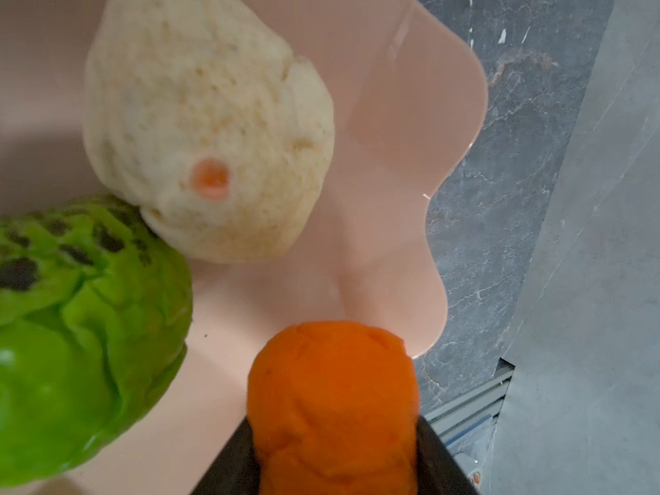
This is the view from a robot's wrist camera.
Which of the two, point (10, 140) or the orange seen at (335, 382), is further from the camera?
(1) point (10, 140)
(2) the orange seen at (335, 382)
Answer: (1) point (10, 140)
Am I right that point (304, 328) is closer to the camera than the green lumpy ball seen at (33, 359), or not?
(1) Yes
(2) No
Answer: (2) No
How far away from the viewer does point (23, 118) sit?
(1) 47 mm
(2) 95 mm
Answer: (2) 95 mm
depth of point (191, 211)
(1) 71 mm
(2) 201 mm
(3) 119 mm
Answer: (1) 71 mm
